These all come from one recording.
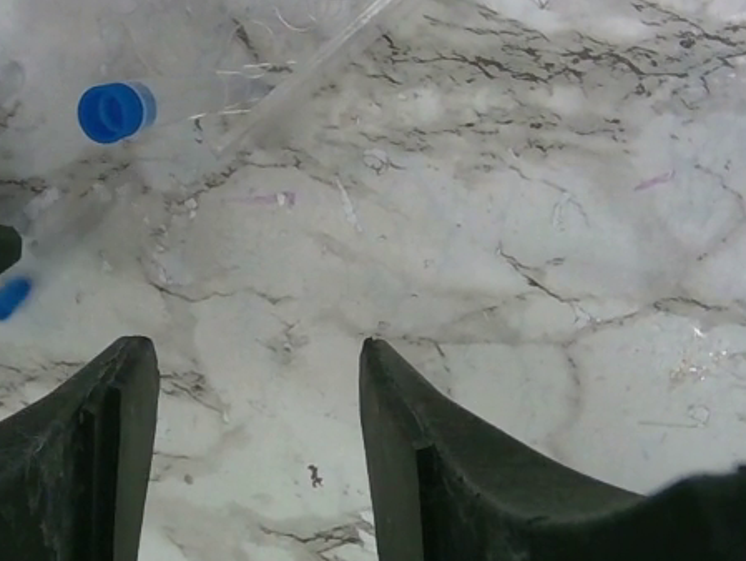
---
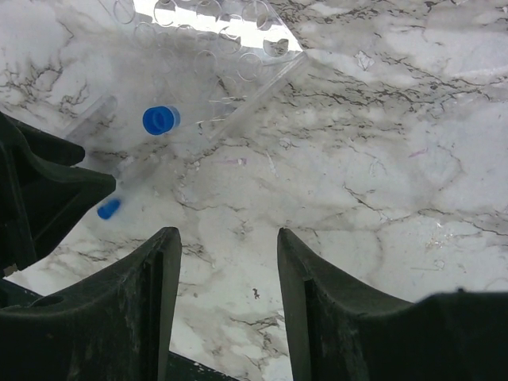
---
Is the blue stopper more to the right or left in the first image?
Left.

